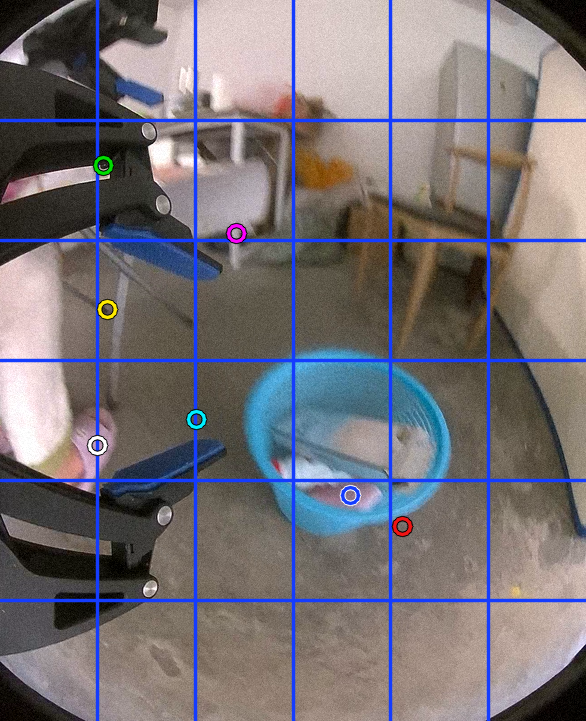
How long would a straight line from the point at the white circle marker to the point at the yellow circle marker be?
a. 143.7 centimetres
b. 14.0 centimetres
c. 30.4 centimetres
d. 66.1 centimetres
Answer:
d
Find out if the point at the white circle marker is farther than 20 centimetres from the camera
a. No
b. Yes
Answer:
b
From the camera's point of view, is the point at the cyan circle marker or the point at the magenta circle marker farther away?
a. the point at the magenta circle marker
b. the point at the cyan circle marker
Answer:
a
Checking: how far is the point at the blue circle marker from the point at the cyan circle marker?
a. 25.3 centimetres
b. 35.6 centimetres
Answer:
b
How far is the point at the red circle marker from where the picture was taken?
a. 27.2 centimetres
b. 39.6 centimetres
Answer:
b
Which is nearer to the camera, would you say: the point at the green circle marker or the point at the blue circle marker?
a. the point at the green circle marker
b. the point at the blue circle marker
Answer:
a
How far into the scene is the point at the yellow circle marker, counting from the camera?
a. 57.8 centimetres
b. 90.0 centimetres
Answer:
b
